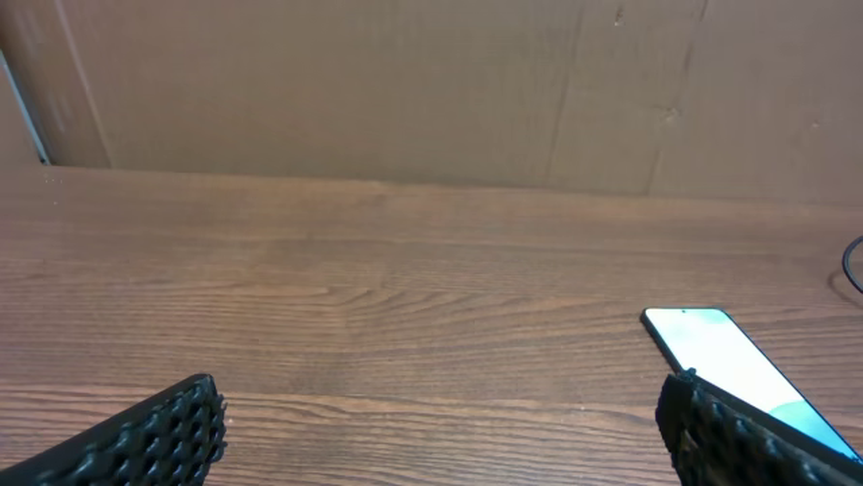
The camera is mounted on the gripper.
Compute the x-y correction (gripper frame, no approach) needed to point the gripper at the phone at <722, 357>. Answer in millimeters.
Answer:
right by 223 mm, down by 153 mm
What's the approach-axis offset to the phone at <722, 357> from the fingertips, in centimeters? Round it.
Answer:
19 cm
